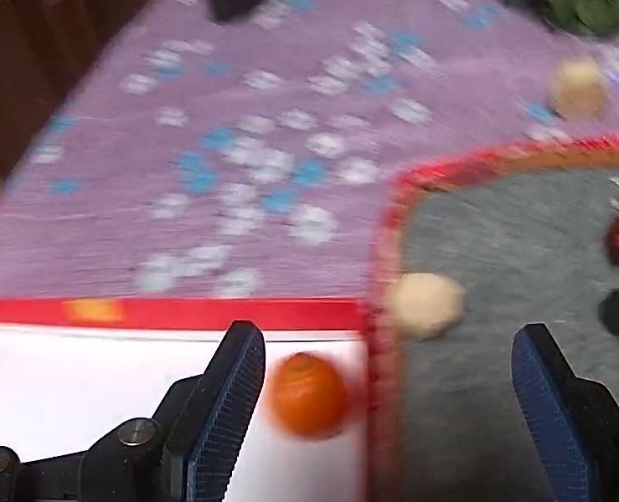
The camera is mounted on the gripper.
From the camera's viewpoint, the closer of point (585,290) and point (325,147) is point (585,290).
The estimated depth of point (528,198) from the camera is 24.9 centimeters.
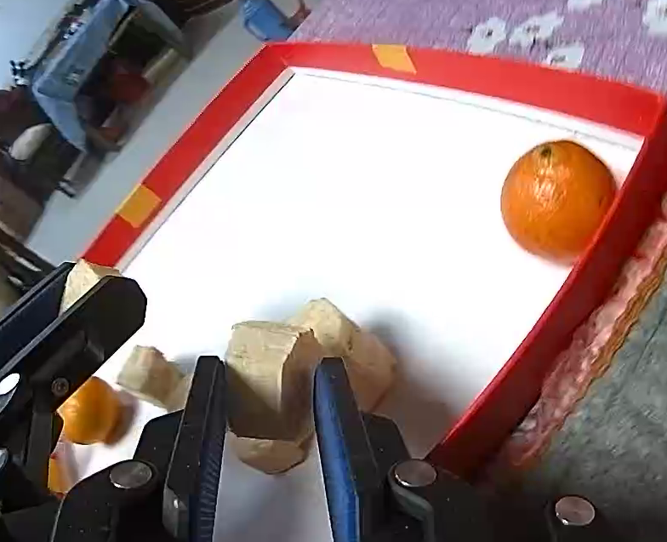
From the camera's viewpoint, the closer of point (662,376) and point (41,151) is point (662,376).
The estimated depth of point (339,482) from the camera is 8.4 centimeters.
